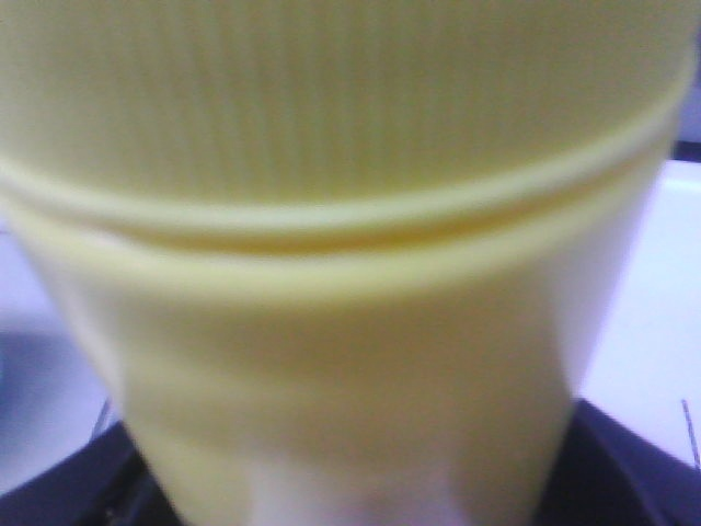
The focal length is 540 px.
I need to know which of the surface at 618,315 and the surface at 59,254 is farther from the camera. the surface at 618,315
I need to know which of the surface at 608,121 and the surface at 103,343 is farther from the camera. the surface at 608,121
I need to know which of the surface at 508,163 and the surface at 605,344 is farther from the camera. the surface at 605,344
